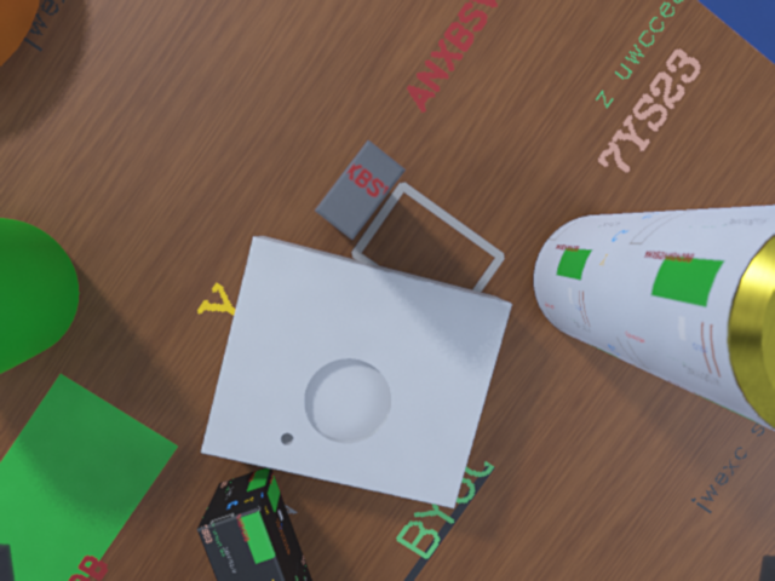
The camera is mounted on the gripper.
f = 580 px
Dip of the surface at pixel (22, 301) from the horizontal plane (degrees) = 88
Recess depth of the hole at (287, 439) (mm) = 4
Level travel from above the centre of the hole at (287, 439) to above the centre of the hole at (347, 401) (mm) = 28
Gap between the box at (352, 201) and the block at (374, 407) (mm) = 9
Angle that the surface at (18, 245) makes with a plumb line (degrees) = 2
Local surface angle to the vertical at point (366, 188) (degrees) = 90
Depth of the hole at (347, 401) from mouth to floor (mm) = 4
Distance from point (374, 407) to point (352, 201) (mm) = 95
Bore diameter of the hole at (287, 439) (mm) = 5
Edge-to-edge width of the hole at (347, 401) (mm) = 34
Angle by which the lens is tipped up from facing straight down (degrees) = 7
